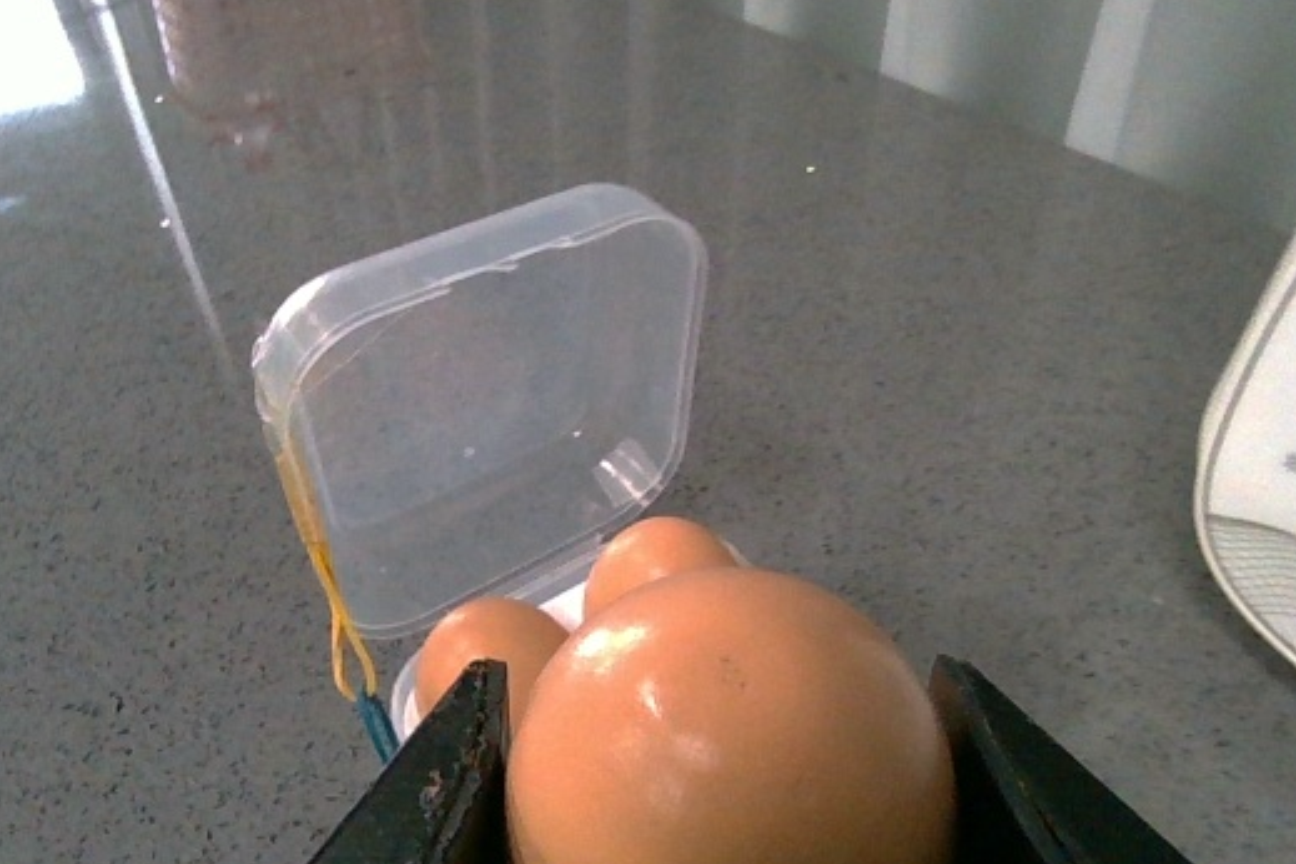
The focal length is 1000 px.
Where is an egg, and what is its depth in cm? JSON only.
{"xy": [727, 787], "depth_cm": 7.4}
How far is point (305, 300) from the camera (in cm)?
18.7
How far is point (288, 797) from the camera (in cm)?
26.1
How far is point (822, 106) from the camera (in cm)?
63.7
